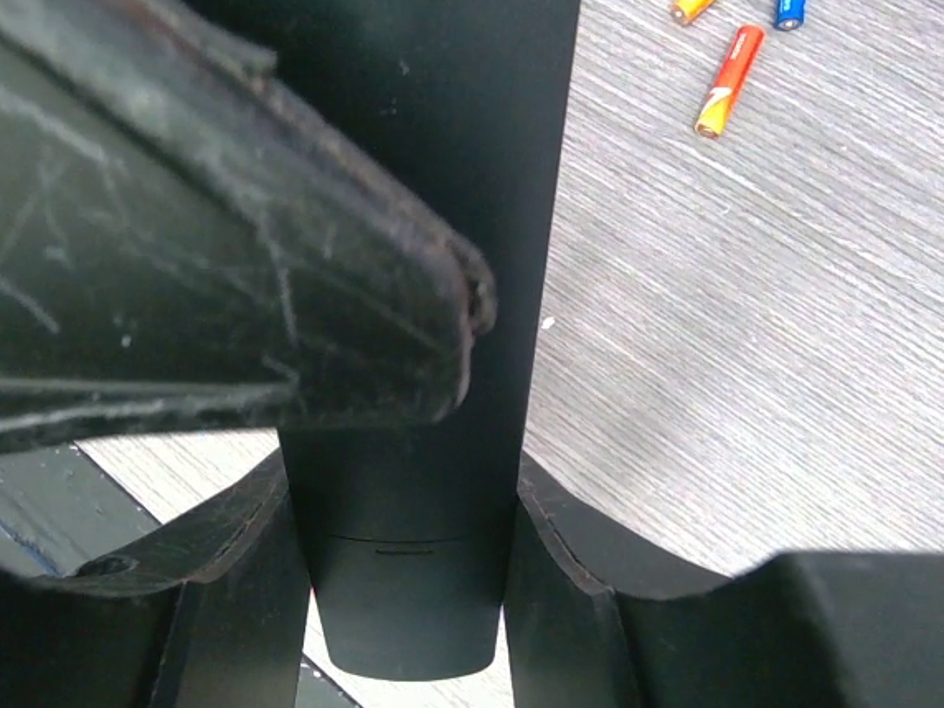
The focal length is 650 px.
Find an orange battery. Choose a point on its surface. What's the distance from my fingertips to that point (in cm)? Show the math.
Where the fingertips would meet: pixel (406, 452), depth: about 14.9 cm
Orange battery: pixel (743, 48), depth: about 25.2 cm
Forward = object depth - fingertip depth = 25.2 - 14.9 = 10.3 cm
Right of the fingertips: about 13.1 cm
Down from the fingertips: about -14.6 cm
Distance = sqrt(forward^2 + right^2 + down^2) = sqrt(10.3^2 + 13.1^2 + (-14.6)^2) = 22.2 cm
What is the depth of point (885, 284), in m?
0.25
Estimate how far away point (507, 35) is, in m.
0.06
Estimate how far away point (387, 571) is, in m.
0.12
